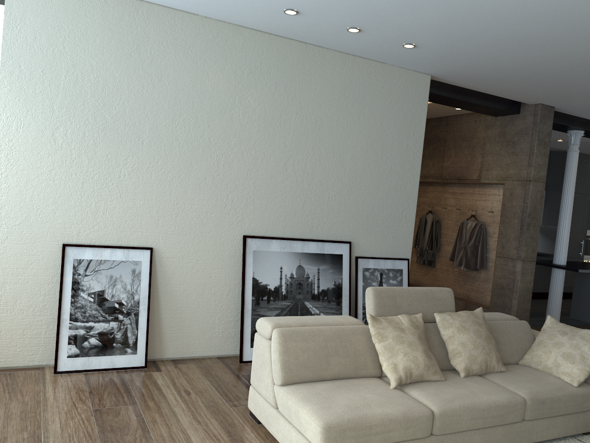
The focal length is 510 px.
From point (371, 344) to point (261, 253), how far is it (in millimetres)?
1630

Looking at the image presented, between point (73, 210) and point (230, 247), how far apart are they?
136 cm

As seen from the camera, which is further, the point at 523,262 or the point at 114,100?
the point at 523,262

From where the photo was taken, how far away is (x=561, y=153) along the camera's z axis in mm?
10306

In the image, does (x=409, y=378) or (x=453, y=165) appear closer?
(x=409, y=378)

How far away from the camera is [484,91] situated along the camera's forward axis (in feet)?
19.8

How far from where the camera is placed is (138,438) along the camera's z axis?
10.1ft

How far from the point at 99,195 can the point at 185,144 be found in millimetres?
823

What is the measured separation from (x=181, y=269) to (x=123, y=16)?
83.8 inches

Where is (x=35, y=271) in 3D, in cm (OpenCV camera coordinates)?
(-201, 39, 397)

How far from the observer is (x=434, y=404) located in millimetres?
3067

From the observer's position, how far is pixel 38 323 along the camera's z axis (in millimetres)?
4008

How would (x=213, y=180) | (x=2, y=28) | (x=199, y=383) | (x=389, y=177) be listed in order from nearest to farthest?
(x=199, y=383) < (x=213, y=180) < (x=389, y=177) < (x=2, y=28)

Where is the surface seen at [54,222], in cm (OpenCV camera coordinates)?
(-188, 1, 399)

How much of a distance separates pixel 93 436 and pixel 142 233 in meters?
1.73

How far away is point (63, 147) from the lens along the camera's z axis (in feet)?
13.1

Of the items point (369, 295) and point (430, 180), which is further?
point (430, 180)

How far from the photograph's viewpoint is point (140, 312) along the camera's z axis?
425 cm

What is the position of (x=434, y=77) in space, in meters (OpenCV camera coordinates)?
(1.53, -1.59, 5.62)

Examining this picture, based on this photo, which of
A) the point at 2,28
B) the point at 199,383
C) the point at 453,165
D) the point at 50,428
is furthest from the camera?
the point at 2,28

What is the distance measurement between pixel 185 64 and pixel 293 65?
1029 millimetres

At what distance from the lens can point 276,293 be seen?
481 centimetres

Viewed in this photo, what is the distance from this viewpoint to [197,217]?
14.8 ft
